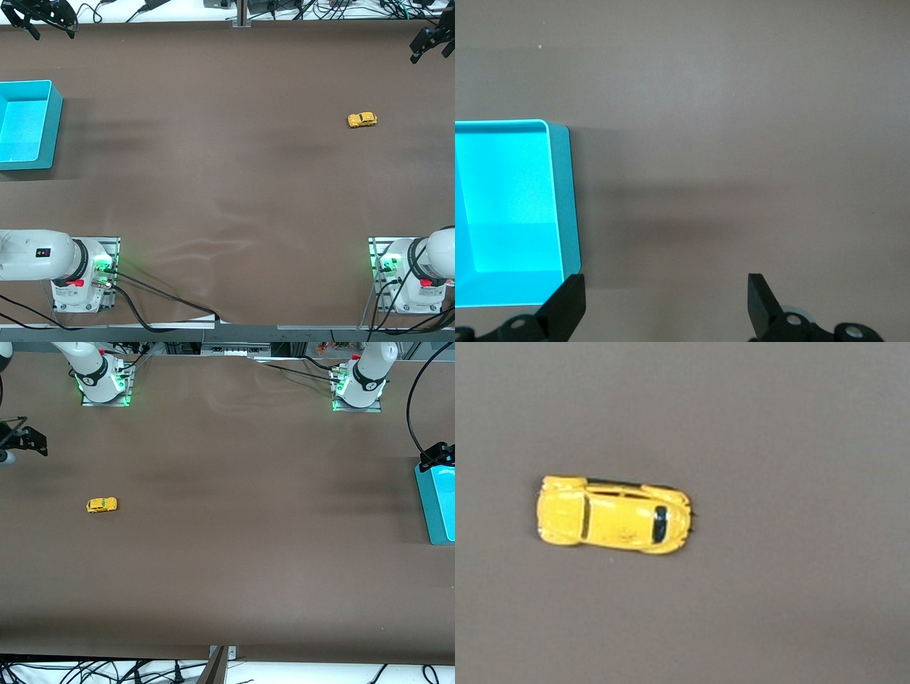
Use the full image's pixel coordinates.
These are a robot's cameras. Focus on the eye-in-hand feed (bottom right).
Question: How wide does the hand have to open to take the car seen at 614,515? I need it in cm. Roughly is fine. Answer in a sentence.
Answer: The car seen at 614,515 has a width of 4cm.

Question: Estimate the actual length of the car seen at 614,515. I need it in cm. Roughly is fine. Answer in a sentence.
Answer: Measured along its longest side, the car seen at 614,515 is about 11cm.

